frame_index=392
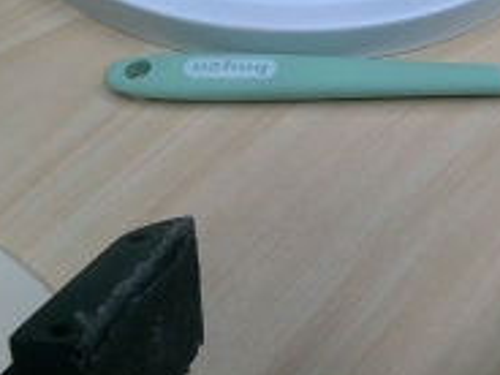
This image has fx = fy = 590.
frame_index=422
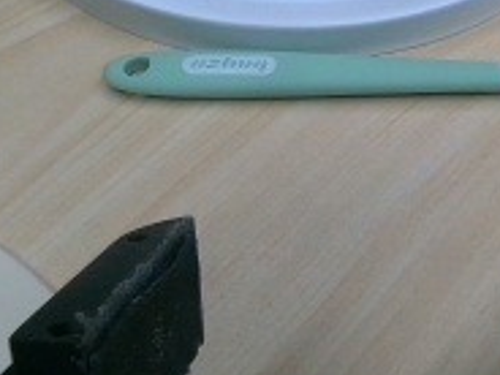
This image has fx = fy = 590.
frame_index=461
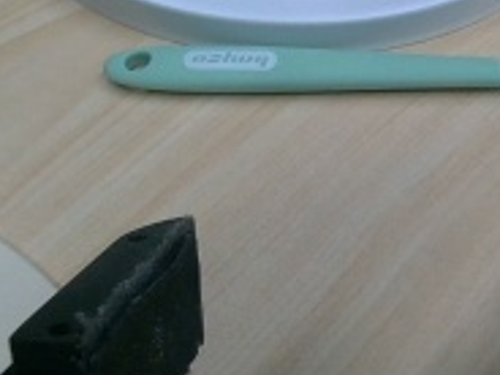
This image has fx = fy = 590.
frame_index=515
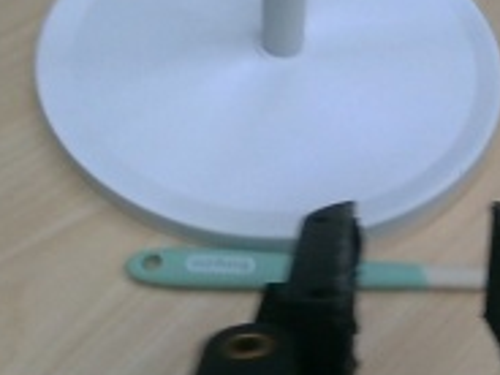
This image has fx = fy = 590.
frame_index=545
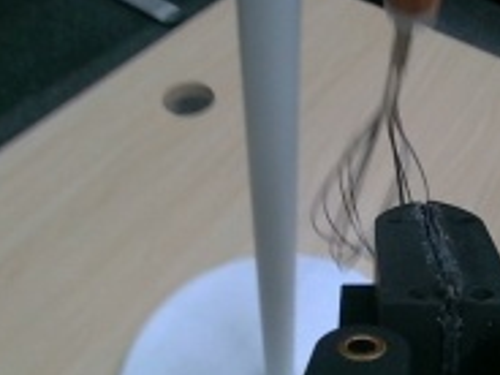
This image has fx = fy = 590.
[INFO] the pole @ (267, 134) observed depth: 8.3in.
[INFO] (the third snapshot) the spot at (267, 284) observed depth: 5.4in.
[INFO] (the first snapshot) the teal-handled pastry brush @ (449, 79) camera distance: 6.1in.
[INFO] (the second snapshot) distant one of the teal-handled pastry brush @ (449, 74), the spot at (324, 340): The teal-handled pastry brush @ (449, 74).
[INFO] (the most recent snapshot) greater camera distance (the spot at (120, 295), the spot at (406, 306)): The spot at (120, 295).
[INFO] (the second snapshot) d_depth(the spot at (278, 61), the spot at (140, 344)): 3.3in.
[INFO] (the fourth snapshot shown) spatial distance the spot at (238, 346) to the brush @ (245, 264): 5.6in.
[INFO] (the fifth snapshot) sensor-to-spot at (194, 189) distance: 20.8in.
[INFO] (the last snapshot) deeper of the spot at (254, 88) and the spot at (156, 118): The spot at (156, 118).
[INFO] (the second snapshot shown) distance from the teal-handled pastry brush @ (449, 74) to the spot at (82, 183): 3.9in.
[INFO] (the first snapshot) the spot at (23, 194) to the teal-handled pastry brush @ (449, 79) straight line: 4.4in.
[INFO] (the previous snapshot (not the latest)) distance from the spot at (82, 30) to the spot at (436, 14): 6.6in.
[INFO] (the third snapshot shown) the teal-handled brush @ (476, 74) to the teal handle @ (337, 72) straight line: 1.5in.
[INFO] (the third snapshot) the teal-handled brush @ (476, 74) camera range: 6.1in.
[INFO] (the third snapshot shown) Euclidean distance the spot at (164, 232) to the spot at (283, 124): 3.0in.
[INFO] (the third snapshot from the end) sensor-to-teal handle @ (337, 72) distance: 6.3in.
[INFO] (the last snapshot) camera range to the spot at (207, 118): 23.0in.
